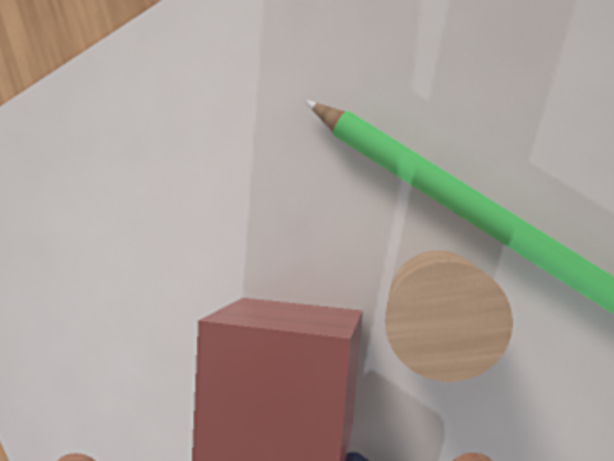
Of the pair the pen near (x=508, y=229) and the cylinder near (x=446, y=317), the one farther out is the pen.
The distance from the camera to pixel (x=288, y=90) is 202mm.
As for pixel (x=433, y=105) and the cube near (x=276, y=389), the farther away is pixel (x=433, y=105).
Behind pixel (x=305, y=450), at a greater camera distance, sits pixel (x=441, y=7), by 36mm.
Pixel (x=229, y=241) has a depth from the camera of 208mm.
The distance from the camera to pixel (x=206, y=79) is 207mm.
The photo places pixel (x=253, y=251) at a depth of 206mm.
